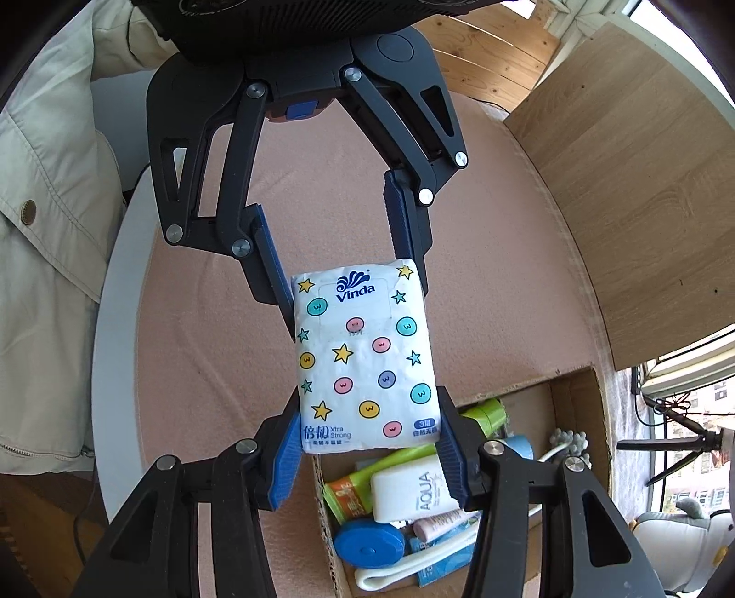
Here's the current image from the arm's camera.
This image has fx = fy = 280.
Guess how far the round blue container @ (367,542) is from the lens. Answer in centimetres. 14.6
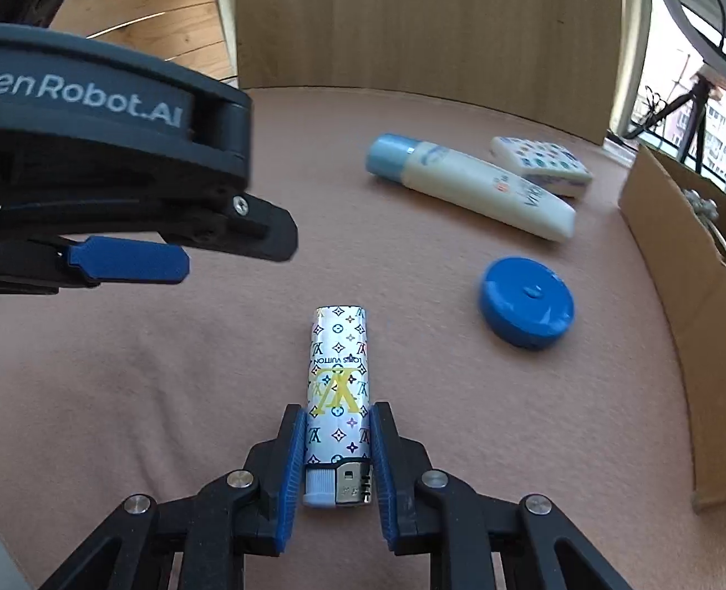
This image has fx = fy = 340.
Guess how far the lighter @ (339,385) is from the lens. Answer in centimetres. 11.8
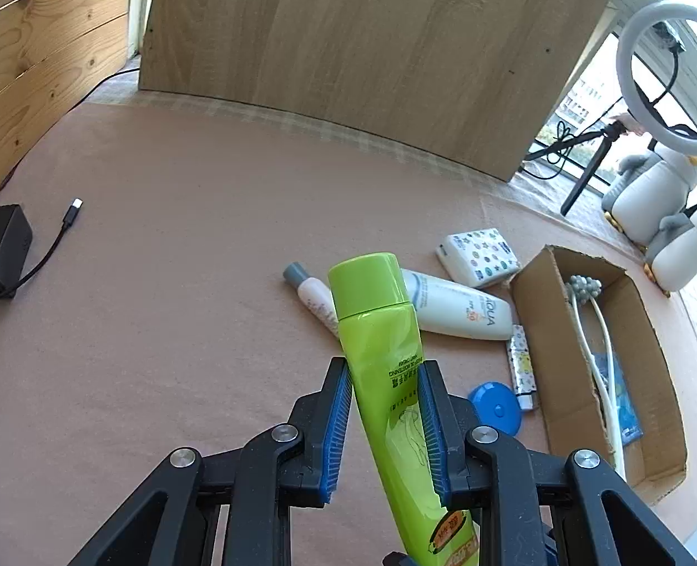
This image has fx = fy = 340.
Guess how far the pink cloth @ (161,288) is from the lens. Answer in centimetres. 24.0
